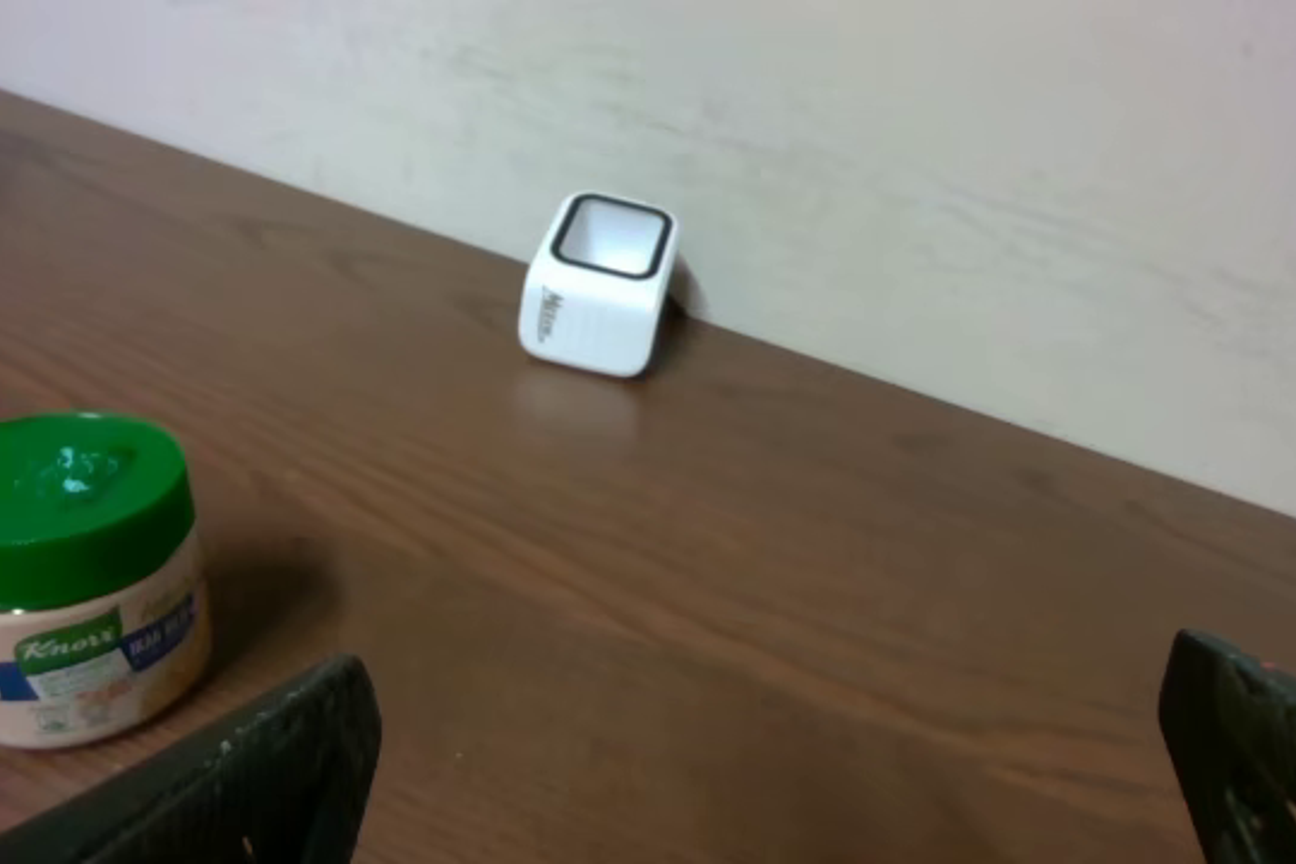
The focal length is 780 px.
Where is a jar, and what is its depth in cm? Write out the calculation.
Pixel: (102, 632)
Edges: (101, 735), (102, 416)
Span in the image = √((102 - 101)² + (735 - 416)²) = 319 px
Actual span ≈ 9.6 cm
Distance from the camera = focal length · actual span / span in the image = 780 · 9.6 / 319 = 23.5 cm
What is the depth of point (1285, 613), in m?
0.46
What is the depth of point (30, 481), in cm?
21.2
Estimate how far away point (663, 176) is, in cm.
60.0
